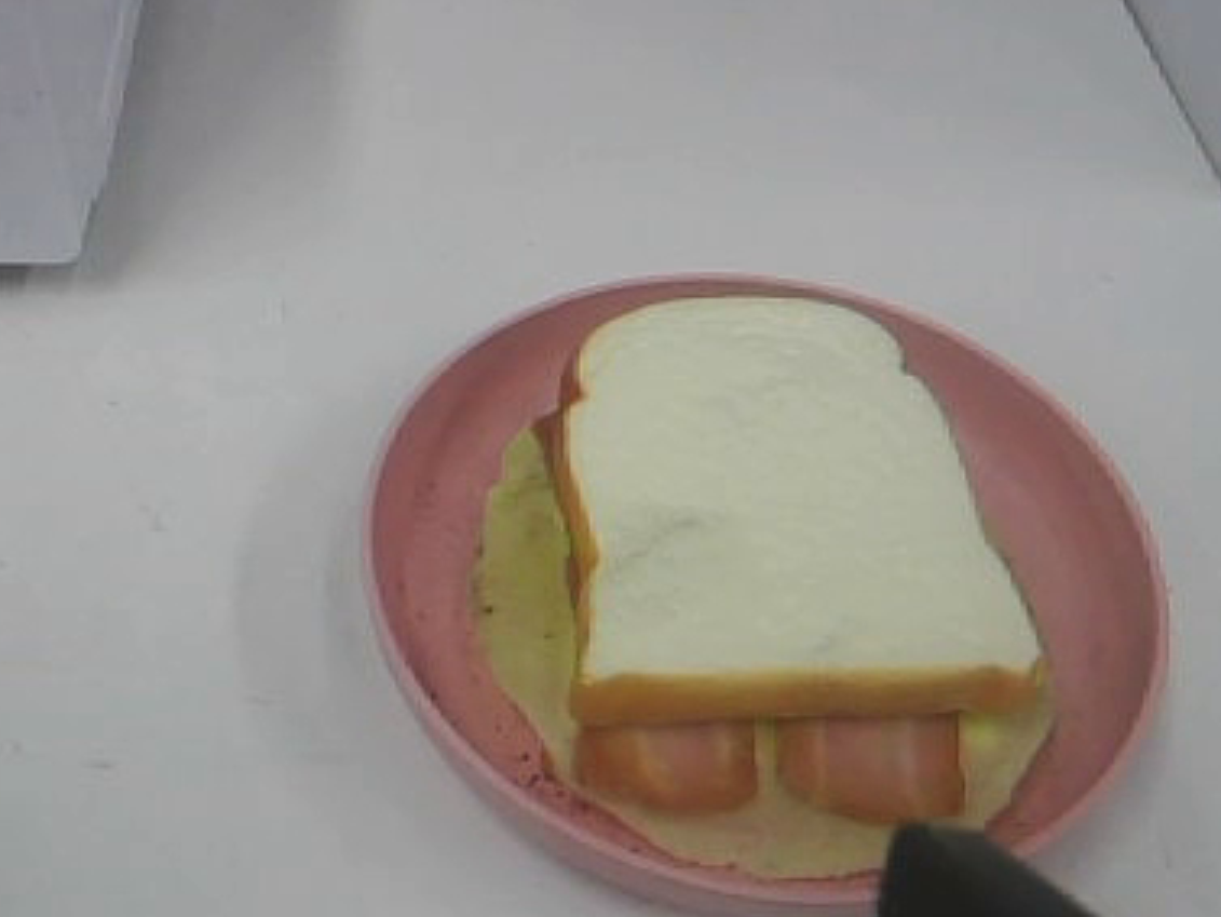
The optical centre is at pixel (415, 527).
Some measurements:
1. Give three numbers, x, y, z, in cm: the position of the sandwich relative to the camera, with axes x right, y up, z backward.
(8.2, -2.4, -38.6)
